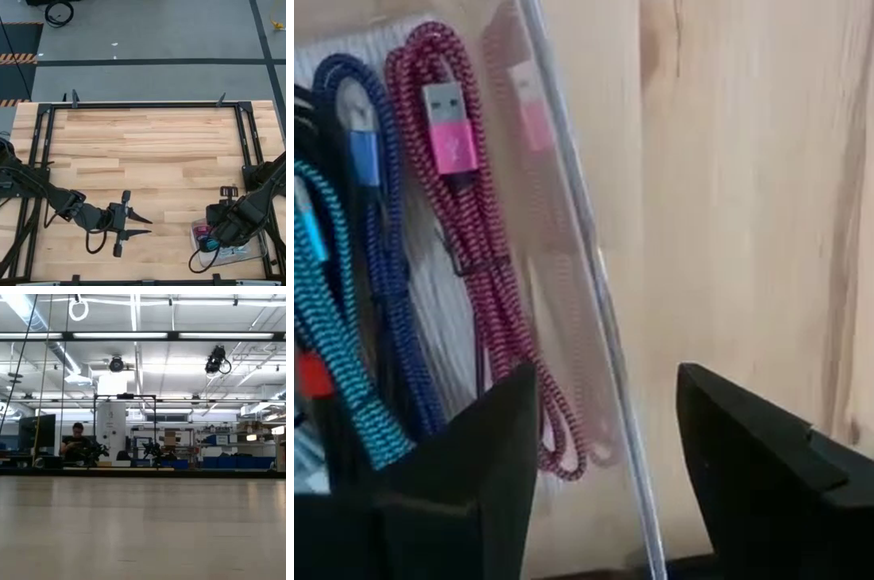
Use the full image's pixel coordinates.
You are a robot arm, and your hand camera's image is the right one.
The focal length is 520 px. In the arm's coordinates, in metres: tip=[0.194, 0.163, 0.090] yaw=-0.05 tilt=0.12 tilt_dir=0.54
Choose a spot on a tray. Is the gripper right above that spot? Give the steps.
Tray: pixel (573, 290)
Where the gripper would land: (565, 265)
Gap right in the image ≈ 0.004 m
Gap up in the image ≈ -0.011 m
Image right, in the arm's axes = (cos(yaw), sin(yaw)) = (cos(-0.05), sin(-0.05)) = (0.999, -0.050)
Image up, in the arm's axes = (-sin(yaw), cos(yaw)) = (0.050, 0.999)
Move = gap right * image right + gap up * image up = 0.004 * (0.999, -0.050) + (-0.011) * (0.050, 0.999) = (0.003, -0.011) m
Target = tip + move = (0.194, 0.163) + (0.003, -0.011) = (0.197, 0.152) m
Length of the move = sqrt(0.003^2 + (-0.011)^2) = 0.011 m
Lined up (within 0.02 m)? 0.011 < 0.02, so yes
